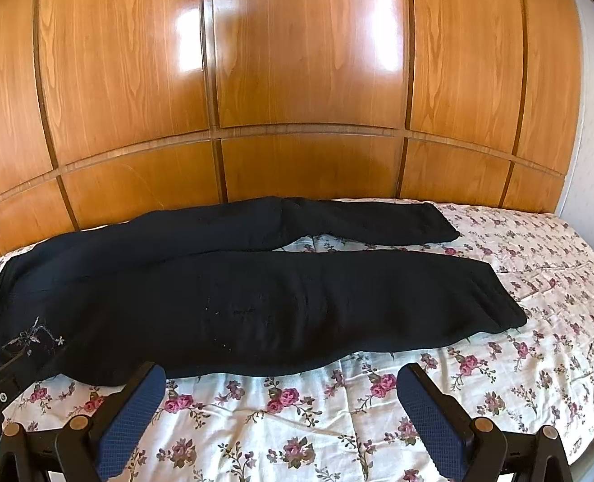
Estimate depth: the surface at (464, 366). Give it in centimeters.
22.1 cm.

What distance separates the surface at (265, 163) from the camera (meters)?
0.527 m.

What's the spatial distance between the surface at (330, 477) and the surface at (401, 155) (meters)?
0.578 m.

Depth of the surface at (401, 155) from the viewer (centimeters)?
55.4 cm.

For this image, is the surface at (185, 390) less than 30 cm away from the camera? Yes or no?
Yes.

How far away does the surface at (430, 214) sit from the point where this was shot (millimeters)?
469 mm.

